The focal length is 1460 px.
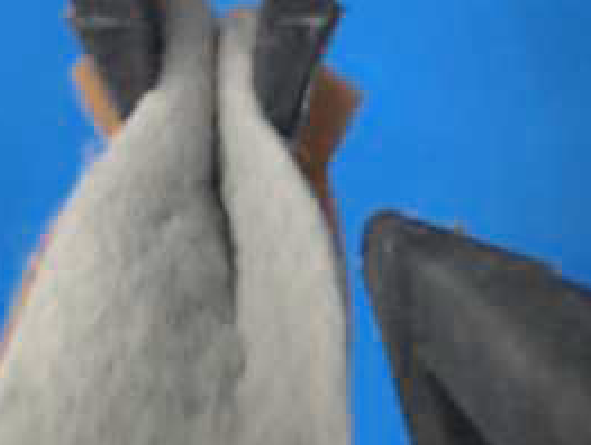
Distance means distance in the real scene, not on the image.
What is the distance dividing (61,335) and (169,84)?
58 mm

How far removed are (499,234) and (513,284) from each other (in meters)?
0.307

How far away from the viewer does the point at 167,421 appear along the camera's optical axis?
0.209m

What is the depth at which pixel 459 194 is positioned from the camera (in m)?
0.433

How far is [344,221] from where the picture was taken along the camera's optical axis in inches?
16.83

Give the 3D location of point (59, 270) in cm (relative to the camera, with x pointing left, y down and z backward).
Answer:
(3.6, 0.7, -22.3)

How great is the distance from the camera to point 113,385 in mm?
209

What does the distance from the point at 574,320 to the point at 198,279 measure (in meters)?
0.128

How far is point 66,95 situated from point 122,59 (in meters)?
0.210

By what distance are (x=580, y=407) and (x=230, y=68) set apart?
17.2 centimetres

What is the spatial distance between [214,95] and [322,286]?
1.91 inches

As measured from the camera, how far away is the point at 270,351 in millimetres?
221

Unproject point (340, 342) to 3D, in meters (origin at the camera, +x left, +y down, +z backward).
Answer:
(-0.007, 0.018, -0.221)

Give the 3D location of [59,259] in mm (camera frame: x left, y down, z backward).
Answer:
(36, 6, -224)

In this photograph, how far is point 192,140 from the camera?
24.6 cm

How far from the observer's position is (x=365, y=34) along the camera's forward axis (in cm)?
46.8

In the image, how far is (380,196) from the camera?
1.418 feet

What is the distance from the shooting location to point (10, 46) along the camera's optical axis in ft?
1.522
